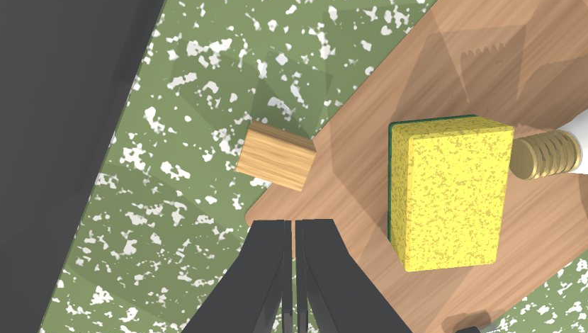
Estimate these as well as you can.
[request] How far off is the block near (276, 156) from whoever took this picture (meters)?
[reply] About 0.18 meters.
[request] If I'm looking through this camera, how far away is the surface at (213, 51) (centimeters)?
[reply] It's 18 centimeters away.
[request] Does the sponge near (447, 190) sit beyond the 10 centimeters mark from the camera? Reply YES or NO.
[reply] YES
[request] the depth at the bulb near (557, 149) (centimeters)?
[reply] That's 18 centimeters.
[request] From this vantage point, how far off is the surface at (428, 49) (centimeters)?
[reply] It's 19 centimeters away.
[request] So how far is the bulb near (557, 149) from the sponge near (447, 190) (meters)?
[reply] ~0.07 meters
